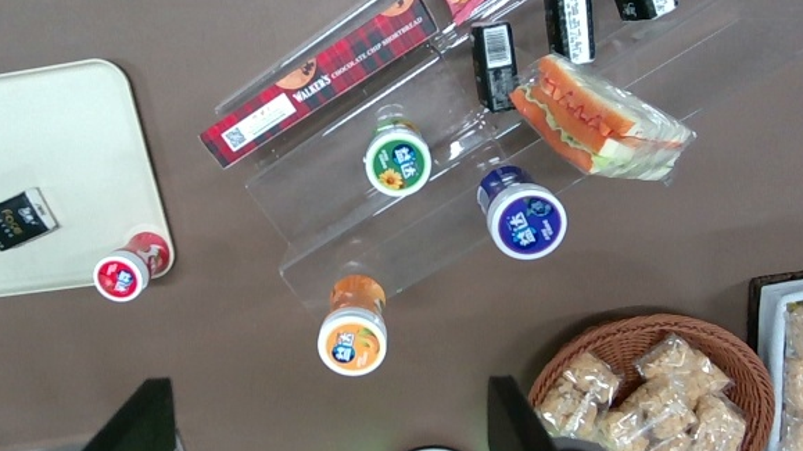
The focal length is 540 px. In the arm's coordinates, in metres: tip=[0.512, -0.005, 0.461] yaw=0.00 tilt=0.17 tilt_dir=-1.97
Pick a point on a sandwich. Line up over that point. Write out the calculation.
Sandwich: pixel (598, 120)
Where the gripper would land: (382, 162)
Error right in the picture ≈ 0.148 m
Error up in the picture ≈ 0.042 m
Picture right, in the arm's axes = (cos(yaw), sin(yaw)) = (cos(0.00), sin(0.00)) = (1.000, 0.000)
Picture up, in the arm's axes = (-sin(yaw), cos(yaw)) = (0.000, 1.000)
Move = error right · picture right + error up · picture up = 0.148 · (1.000, 0.000) + 0.042 · (0.000, 1.000) = (0.148, 0.042) m
New position = tip + move = (0.512, -0.005) + (0.148, 0.042) = (0.660, 0.037) m
Distance to move = √(0.148² + 0.042²) = 0.154 m
Already lined up (within 0.02 m)? 0.154 ≥ 0.02, so no
